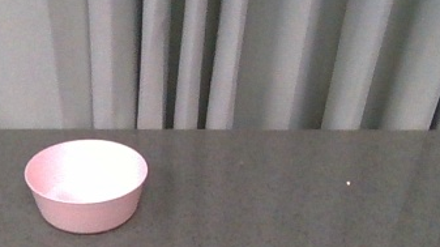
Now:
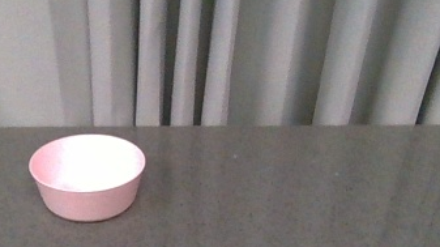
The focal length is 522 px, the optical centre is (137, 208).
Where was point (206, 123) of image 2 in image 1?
[211, 126]
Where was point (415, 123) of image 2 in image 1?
[430, 128]
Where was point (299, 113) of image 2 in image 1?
[308, 115]
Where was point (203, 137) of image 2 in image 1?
[207, 142]
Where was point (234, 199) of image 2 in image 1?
[240, 209]
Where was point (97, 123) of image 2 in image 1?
[97, 125]
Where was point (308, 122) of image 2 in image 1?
[318, 125]
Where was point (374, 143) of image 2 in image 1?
[386, 149]
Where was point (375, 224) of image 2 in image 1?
[390, 238]
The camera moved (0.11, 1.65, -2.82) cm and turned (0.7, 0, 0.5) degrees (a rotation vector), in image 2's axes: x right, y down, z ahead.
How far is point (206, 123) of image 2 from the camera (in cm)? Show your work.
Match in image 1: (211, 126)
Lens distortion: small
Corrected for the turn = (211, 126) rotated by (-0.7, 0, -0.5) degrees = (210, 132)
Shift in y = 132 - 123 = 9 px, too small to triangulate
Depth by eye: about 71.3 cm
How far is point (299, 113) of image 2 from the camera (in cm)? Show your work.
Match in image 1: (308, 115)
Lens distortion: small
Corrected for the turn = (308, 115) rotated by (-0.7, 0, -0.5) degrees = (307, 120)
Shift in x = 307 - 299 = 8 px, too small to triangulate
Depth by eye: about 73.3 cm
